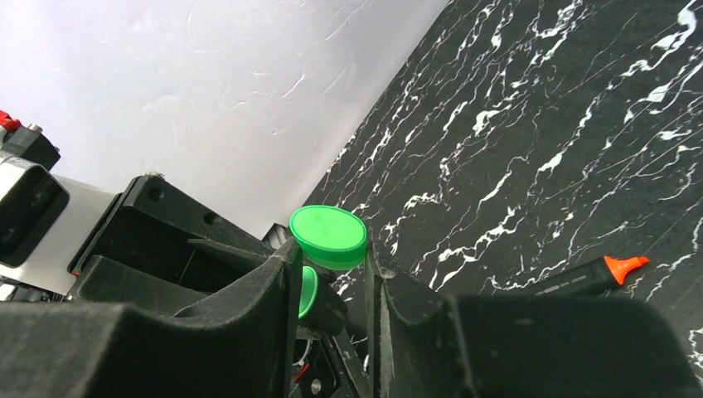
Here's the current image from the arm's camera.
Which is nearer in depth, the spot at 101,373 or the spot at 120,153? Tell me briefly.
the spot at 101,373
depth of the spot at 385,219
No need to be exact. Tell me briefly.
Close to 56 centimetres.
Is it the spot at 404,22 or the spot at 68,174 that's closer to the camera? Tell me briefly.
That's the spot at 68,174.
